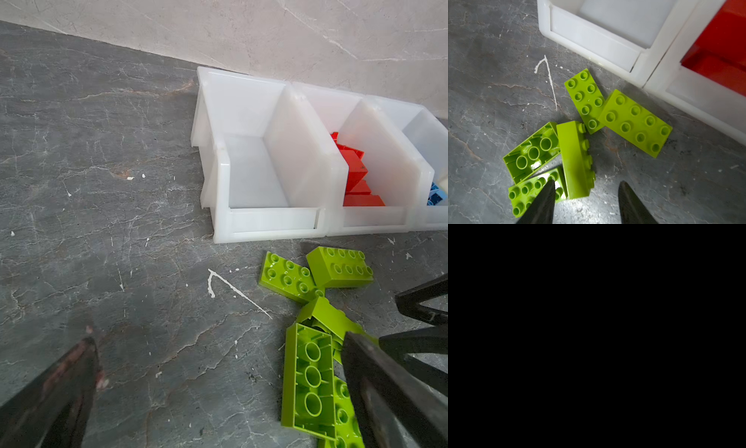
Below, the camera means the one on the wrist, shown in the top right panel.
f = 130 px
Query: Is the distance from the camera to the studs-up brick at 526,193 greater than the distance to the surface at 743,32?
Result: Yes
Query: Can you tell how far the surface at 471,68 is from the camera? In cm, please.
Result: 17.2 cm.
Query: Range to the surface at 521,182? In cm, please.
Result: That's 13.2 cm.
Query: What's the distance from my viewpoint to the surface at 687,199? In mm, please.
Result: 135 mm.
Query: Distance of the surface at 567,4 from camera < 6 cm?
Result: No
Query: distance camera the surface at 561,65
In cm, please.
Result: Close to 16.0 cm.
